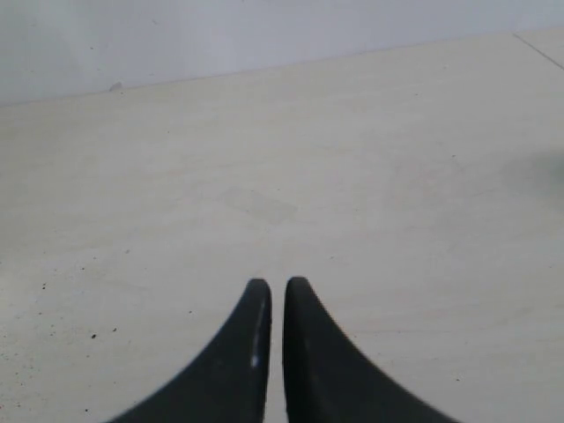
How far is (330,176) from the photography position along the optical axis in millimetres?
436

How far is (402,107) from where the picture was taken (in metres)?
0.525

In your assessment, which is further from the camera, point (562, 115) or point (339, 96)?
point (339, 96)

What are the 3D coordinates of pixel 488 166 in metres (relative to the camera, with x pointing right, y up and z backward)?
(0.196, 0.023, -0.414)

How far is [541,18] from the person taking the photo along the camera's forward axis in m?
0.653

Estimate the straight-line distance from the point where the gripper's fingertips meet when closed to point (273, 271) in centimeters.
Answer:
22.9

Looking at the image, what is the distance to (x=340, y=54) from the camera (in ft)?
2.189

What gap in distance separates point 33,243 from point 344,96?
1.289 ft

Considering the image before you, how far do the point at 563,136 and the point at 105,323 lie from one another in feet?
1.493

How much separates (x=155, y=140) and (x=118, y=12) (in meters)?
0.207

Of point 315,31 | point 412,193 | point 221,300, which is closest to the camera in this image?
point 221,300

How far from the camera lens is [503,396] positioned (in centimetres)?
25.0

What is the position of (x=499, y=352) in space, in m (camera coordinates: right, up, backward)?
(0.135, -0.100, -0.271)

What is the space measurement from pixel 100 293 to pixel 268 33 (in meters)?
0.444

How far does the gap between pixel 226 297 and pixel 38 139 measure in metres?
0.406

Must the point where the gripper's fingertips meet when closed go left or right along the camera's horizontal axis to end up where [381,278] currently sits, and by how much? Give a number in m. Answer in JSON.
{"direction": "right", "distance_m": 0.076}

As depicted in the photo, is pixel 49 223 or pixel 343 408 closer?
pixel 343 408

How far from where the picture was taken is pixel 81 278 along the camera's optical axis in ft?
1.208

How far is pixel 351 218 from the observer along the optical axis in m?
0.383

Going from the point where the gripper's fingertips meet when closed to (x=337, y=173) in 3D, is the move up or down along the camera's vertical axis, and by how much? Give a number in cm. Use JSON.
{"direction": "up", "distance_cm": 5.0}

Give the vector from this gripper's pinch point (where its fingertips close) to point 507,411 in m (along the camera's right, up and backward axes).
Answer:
(0.126, -0.091, -0.123)

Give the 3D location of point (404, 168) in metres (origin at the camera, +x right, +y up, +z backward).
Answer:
(0.122, 0.022, -0.430)

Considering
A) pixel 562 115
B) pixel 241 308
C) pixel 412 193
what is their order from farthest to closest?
pixel 562 115 → pixel 412 193 → pixel 241 308

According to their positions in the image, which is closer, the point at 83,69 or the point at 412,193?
the point at 412,193

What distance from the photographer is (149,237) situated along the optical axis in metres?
0.399

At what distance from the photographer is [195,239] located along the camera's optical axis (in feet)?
1.273

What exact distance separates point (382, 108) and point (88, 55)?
433mm
